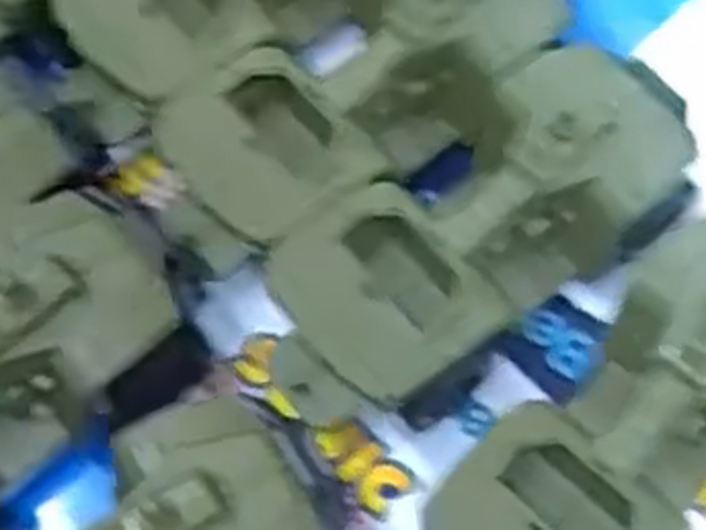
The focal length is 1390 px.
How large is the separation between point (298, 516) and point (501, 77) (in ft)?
0.63

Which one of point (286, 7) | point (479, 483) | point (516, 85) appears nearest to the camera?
point (479, 483)

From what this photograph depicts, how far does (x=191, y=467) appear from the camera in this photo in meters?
0.50

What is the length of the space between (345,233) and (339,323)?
0.129 feet

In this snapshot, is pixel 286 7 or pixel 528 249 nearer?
pixel 528 249

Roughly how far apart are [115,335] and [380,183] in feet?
0.38

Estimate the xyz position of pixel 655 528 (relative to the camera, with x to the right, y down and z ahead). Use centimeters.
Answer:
(10.4, 9.1, 47.3)

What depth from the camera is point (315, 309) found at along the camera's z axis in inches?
20.59

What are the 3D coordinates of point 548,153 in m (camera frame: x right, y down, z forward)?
(0.075, -0.043, 0.527)

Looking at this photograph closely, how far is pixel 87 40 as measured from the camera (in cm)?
58.7

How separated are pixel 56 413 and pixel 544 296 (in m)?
0.20

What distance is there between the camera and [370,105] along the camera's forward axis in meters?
0.59

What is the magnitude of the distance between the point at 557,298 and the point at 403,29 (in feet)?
0.42

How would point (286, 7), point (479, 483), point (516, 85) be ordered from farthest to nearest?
point (286, 7)
point (516, 85)
point (479, 483)

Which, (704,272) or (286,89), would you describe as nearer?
(704,272)

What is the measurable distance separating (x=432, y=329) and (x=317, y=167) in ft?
0.27

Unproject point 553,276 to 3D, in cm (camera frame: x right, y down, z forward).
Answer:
(8.3, 0.5, 57.0)

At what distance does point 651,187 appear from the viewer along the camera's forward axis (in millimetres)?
531

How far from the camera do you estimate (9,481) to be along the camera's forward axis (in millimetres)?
554

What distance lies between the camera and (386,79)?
0.57m

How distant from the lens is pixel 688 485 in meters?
0.52

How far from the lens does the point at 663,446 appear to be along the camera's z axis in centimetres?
51.8

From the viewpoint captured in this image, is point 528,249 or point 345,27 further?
point 345,27
